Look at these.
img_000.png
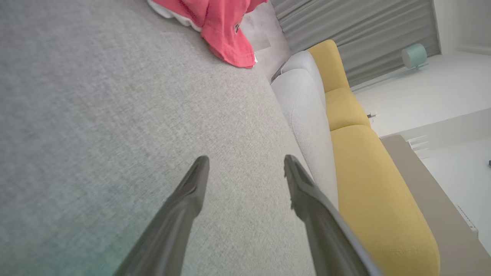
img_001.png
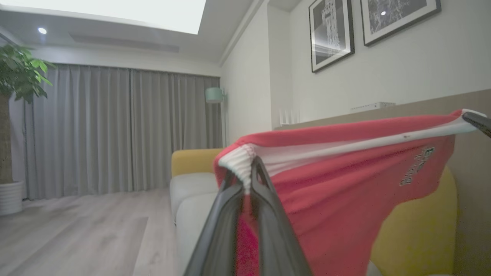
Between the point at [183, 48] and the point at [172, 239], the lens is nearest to the point at [172, 239].
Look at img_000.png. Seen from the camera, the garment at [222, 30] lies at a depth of 18 cm.
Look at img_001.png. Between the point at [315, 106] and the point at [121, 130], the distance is 301 cm.
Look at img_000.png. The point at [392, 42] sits 286 cm from the camera.
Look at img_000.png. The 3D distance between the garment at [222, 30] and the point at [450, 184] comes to 200 cm.
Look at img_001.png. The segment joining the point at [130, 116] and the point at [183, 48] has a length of 145 cm.
